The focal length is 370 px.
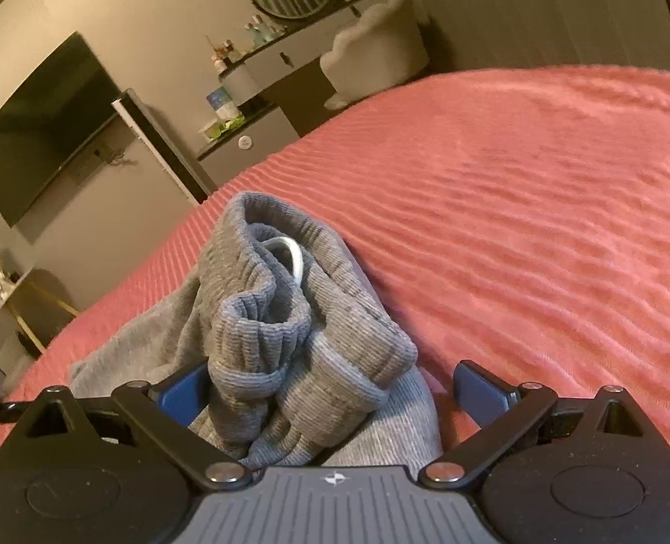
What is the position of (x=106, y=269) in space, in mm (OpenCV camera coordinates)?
(-1264, -19, 1793)

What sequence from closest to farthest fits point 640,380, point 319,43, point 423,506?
point 423,506 → point 640,380 → point 319,43

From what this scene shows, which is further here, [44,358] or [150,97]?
[150,97]

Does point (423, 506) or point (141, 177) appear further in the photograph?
point (141, 177)

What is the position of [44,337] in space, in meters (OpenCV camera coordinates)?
(-1.774, 0.388, 1.739)

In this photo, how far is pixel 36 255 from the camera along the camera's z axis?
1636 millimetres

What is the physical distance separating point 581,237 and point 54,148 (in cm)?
214.2

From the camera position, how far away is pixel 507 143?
0.866 feet

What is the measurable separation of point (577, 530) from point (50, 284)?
2.387 meters

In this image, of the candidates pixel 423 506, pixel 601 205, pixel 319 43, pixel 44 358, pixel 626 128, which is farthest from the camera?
pixel 319 43

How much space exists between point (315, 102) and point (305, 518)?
1.595 metres

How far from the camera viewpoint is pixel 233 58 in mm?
1484

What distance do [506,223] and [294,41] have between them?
147.2 centimetres

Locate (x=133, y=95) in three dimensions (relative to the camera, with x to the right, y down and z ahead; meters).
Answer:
(-0.931, -0.816, 1.399)

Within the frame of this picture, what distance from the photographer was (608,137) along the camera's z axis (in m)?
0.205

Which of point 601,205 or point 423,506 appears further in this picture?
point 601,205

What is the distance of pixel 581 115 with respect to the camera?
0.798 ft

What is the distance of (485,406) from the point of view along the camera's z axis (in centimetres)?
10.2

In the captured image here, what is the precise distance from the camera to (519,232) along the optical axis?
0.188m

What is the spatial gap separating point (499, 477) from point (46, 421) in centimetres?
10.0

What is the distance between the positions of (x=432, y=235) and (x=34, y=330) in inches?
95.94

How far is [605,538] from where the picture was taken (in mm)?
32

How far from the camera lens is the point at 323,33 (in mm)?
1331
